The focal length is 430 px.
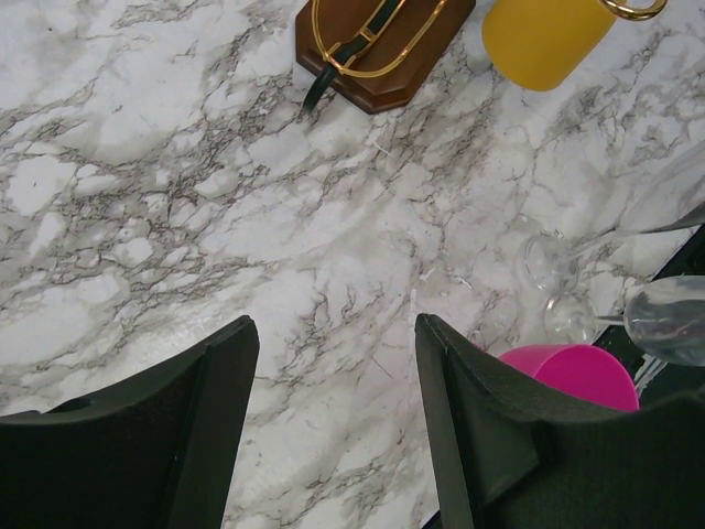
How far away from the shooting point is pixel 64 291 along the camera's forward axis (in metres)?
0.355

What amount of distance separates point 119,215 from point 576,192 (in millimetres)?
466

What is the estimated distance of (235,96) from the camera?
16.02 inches

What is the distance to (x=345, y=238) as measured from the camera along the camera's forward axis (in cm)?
41.4

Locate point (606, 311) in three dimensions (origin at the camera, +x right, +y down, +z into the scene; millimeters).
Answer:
(274, 45, 470)

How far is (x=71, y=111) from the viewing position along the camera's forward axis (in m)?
0.373

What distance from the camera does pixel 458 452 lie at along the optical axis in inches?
3.63

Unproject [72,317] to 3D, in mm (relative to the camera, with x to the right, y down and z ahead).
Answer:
(-236, 39, 354)

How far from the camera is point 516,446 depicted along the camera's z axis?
2.37 inches

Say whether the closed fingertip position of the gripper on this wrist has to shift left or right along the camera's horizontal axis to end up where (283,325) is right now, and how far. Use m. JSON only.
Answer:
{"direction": "left", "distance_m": 0.059}

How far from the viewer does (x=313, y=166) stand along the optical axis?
1.363ft

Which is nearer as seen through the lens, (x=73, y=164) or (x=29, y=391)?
(x=29, y=391)

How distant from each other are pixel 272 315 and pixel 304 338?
36 mm

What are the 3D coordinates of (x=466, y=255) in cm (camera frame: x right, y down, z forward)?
(11.2, -1.6, 44.0)

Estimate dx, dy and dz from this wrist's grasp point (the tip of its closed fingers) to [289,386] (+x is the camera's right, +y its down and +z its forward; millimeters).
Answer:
(-53, 85, 238)

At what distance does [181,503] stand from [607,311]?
0.495 m

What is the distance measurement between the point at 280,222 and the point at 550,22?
0.268 m

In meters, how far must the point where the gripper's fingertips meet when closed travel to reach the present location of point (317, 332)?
0.253

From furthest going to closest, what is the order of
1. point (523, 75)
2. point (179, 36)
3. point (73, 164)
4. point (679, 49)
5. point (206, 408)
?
point (679, 49), point (179, 36), point (73, 164), point (523, 75), point (206, 408)

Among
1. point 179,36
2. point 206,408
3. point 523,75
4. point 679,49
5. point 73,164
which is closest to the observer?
point 206,408

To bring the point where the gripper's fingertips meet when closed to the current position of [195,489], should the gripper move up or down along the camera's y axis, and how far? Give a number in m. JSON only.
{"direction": "down", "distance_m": 0.028}

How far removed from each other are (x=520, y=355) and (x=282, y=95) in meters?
0.317

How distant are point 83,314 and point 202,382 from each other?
0.326 m

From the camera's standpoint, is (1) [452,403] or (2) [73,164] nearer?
(1) [452,403]

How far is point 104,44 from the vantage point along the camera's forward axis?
38.6 centimetres

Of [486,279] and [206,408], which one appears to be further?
[486,279]

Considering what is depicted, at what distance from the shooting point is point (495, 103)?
1.541ft
